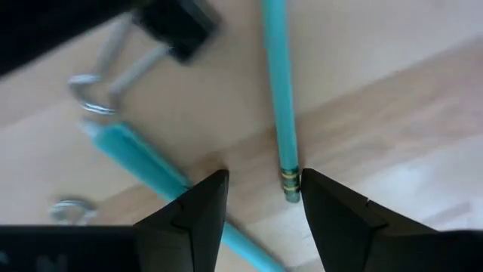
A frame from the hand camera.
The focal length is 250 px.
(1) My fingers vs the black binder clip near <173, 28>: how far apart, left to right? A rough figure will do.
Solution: About 3 centimetres to the left.
